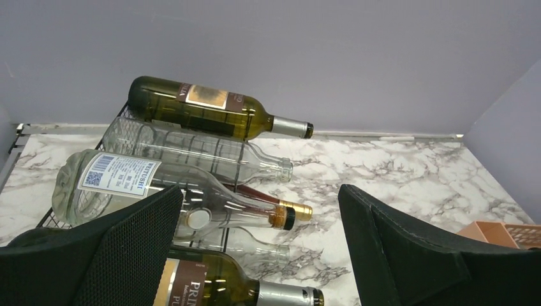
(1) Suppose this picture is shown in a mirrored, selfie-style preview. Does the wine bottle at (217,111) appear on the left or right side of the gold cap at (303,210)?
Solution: Right
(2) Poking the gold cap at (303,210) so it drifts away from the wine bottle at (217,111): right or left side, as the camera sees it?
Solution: Left
